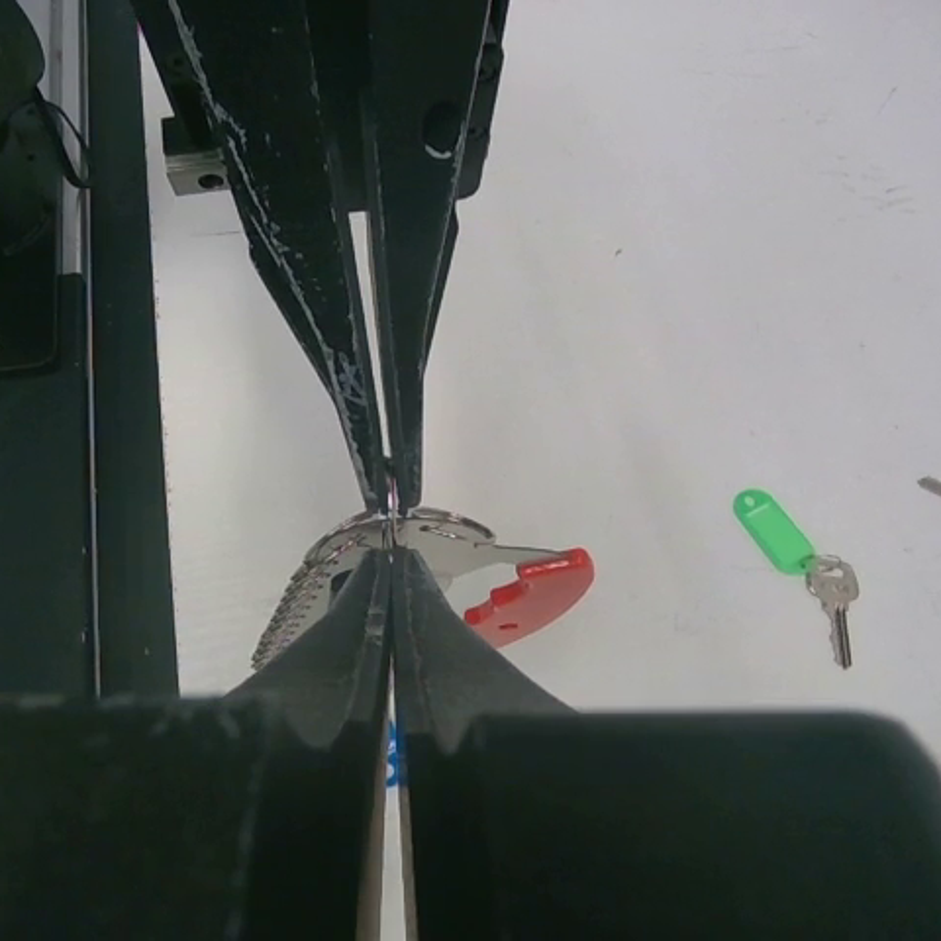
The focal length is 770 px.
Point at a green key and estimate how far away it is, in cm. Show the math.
Pixel: (759, 514)
Endpoints: (743, 493), (807, 572)
Apparent span = sqrt((807 - 743)^2 + (572 - 493)^2) = 102 px
True span ≈ 4.8 cm
Distance from the camera = focal length * true span / apparent span = 770 * 4.8 / 102 = 36.2 cm
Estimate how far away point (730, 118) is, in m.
0.518
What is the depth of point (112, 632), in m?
0.338
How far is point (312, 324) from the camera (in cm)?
14.9
